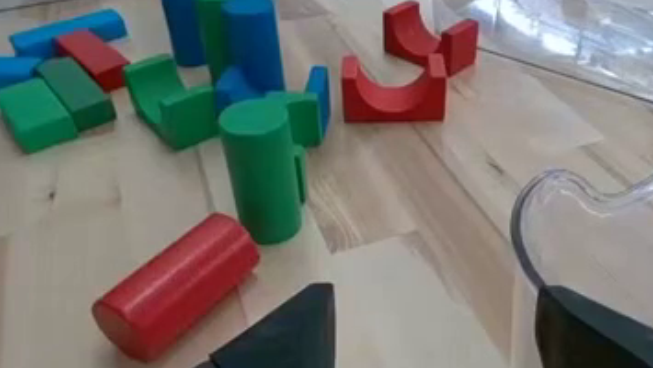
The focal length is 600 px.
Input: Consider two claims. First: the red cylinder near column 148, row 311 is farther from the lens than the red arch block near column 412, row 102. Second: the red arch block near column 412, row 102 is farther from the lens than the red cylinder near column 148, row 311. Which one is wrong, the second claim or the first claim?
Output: the first claim
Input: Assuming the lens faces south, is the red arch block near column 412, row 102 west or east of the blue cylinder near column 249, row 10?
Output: west
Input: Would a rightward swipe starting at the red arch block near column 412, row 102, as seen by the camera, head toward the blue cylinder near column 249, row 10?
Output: no
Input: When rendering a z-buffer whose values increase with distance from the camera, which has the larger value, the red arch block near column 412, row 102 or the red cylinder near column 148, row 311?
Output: the red arch block
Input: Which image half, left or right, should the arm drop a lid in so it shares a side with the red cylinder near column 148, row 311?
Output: left
